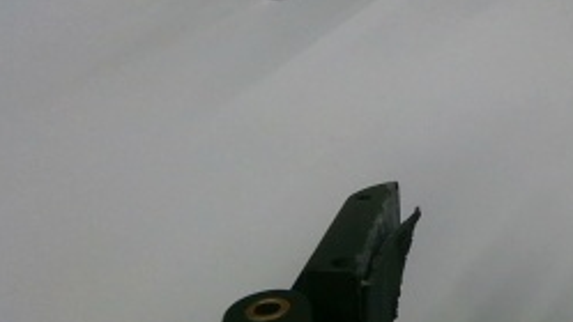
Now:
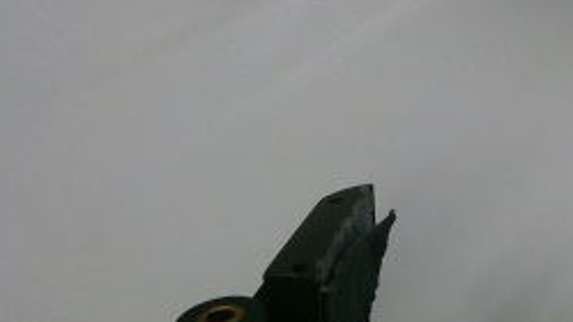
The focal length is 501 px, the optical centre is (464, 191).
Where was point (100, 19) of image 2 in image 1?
[40, 36]
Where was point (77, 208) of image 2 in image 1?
[12, 246]
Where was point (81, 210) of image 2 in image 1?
[17, 249]
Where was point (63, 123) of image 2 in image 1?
out of view
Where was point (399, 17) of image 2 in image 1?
[363, 27]
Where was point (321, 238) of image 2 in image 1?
on the gripper
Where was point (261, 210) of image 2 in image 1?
[215, 242]
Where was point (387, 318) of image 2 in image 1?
out of view
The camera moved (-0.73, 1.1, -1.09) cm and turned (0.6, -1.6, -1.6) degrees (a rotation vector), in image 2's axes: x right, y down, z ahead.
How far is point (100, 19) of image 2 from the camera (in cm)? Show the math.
In image 1: (40, 36)
Lens distortion: small
With the camera's turn undone = (40, 36) rotated by (-0.6, 1.6, 1.6) degrees = (69, 34)
Parallax in x = 69 − 100 = -31 px
Pixels from centre = 69 − 464 = -395 px
Depth = (focal length × move right − pixels from centre × move ahead) / parallax = (501 × (-0.73) − (-395) × (-1.09)) / (-31) = (-365.73 − 430.55) / (-31) = -796.28 / (-31) = 25.7 cm
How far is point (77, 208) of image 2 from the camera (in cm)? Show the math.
In image 1: (12, 246)
Lens distortion: small
With the camera's turn undone = (12, 246) rotated by (-0.6, 1.6, 1.6) degrees = (35, 238)
Parallax in x = 35 − 77 = -42 px
Pixels from centre = 35 − 464 = -429 px
Depth = (focal length × move right − pixels from centre × move ahead) / parallax = (501 × (-0.73) − (-429) × (-1.09)) / (-42) = (-365.73 − 467.61) / (-42) = -833.34 / (-42) = 19.8 cm
